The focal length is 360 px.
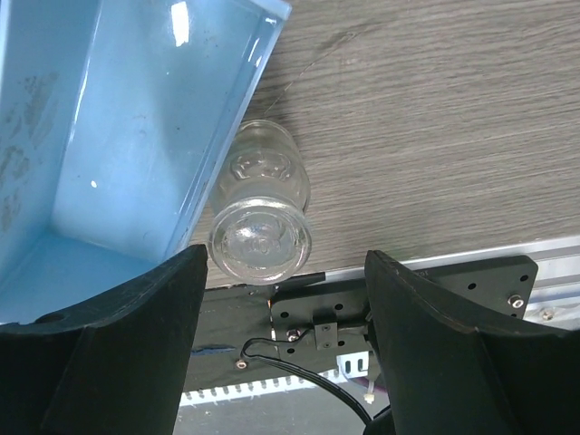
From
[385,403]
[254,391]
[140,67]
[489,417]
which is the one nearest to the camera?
[489,417]

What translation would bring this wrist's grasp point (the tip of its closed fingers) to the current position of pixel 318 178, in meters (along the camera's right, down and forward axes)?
(0.019, -0.041, 0.067)

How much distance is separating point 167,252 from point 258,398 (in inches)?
6.86

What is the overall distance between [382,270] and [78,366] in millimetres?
94

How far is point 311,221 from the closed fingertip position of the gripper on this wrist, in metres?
0.09

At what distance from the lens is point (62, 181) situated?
20.1cm

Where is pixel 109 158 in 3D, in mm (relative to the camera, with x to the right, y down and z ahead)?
(-101, -33, 196)

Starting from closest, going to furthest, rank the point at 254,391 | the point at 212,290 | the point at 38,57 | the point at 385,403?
the point at 38,57, the point at 212,290, the point at 254,391, the point at 385,403

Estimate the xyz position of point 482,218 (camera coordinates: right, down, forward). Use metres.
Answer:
(0.131, 0.001, 0.242)

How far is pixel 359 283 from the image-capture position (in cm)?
25.8

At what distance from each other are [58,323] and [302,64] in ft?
0.52

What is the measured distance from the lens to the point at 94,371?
0.218ft

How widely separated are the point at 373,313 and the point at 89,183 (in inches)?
6.76

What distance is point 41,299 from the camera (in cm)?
17.2

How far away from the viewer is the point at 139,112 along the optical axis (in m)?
0.19

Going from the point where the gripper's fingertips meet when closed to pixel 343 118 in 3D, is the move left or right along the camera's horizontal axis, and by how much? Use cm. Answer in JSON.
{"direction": "right", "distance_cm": 3.2}

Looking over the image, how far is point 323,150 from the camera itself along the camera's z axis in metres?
0.21

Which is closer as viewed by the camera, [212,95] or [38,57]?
[38,57]

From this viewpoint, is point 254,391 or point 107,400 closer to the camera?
point 107,400

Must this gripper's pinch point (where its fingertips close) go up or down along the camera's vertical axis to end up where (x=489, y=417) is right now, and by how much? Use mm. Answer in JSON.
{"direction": "down", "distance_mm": 18}

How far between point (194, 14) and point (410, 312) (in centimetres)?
16.1

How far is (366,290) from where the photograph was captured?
256 millimetres

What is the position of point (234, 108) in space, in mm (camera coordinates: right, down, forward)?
(-30, -58, 188)

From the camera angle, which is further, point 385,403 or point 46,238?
point 385,403

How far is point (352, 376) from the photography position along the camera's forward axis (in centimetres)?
31.4

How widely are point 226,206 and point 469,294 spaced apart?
0.721 ft

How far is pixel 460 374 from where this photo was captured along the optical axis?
0.07 meters
